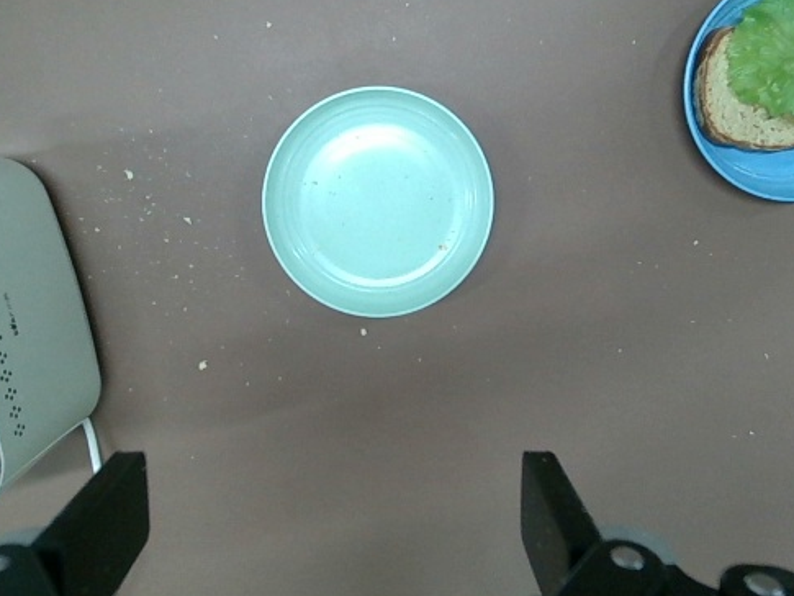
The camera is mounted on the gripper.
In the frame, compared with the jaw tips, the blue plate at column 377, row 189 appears higher.
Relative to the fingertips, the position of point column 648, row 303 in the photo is higher.
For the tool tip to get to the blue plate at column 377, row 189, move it 1.0 centimeters right, 5.9 centimeters up and 39.8 centimeters forward.
